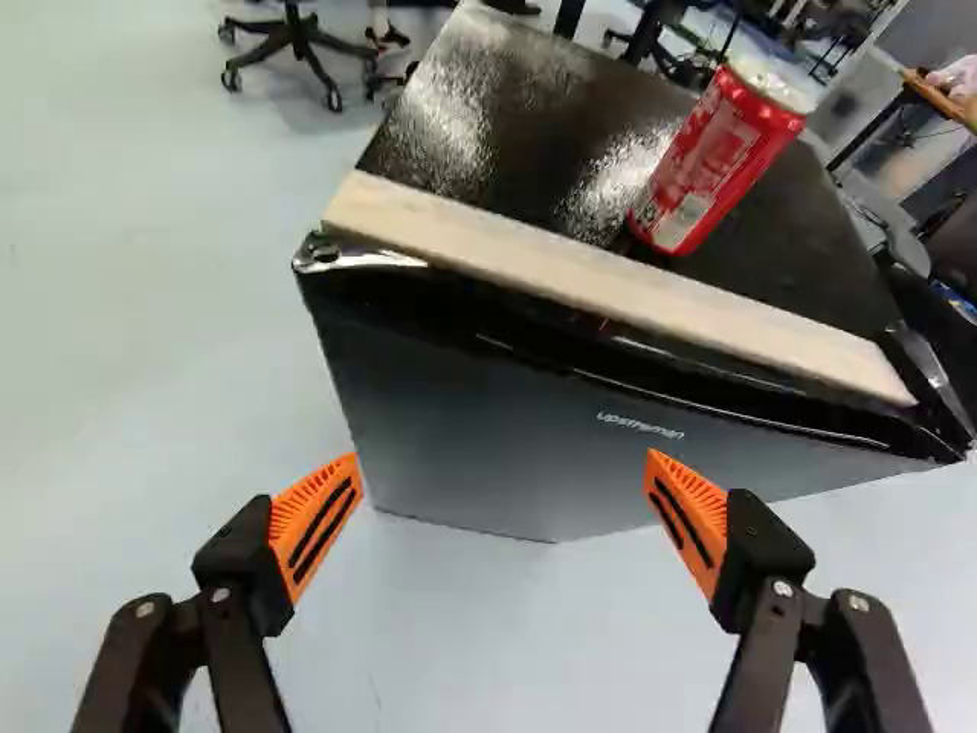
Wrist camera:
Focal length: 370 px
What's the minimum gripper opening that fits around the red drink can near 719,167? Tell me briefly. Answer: My estimate is 57 mm.
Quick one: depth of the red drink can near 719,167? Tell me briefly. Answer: Around 215 mm.
